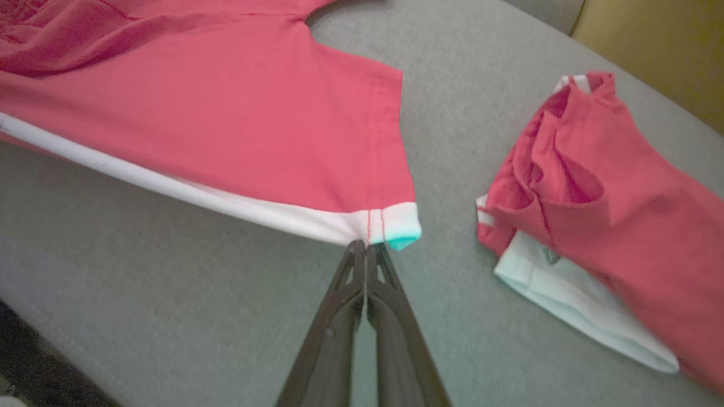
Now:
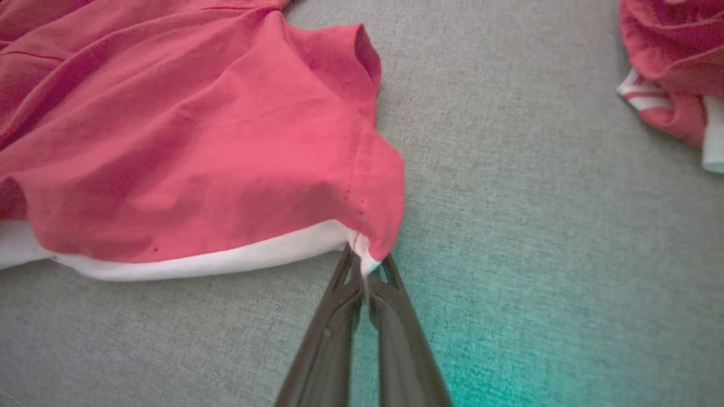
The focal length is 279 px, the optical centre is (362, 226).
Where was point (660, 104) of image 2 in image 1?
[490, 223]
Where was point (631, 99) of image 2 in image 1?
[478, 211]
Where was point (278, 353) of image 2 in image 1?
[189, 301]
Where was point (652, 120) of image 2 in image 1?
[479, 231]
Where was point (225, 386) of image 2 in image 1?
[151, 310]
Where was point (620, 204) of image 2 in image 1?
[429, 278]
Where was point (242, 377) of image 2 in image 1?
[164, 308]
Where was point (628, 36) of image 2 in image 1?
[506, 162]
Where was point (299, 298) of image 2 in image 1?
[213, 271]
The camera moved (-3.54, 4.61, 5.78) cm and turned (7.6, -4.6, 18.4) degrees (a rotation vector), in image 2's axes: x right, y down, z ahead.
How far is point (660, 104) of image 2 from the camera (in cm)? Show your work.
In image 1: (490, 223)
Lens distortion: too large to triangulate
Depth by eye ≈ 11.4 cm
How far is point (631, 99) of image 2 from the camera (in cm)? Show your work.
In image 1: (478, 211)
Lens distortion: too large to triangulate
Depth by eye ≈ 12.3 cm
